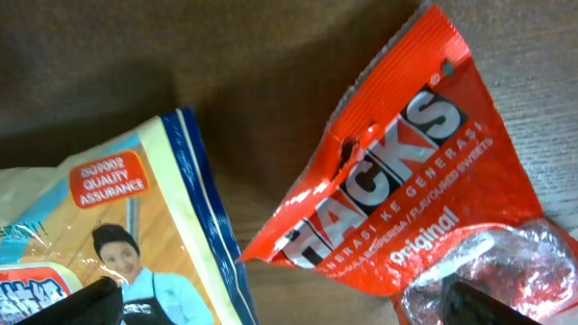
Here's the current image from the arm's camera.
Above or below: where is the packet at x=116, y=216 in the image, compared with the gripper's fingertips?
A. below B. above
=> B
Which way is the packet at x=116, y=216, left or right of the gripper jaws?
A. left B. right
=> A
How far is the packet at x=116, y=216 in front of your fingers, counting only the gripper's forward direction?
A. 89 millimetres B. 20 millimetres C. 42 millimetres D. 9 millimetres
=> C
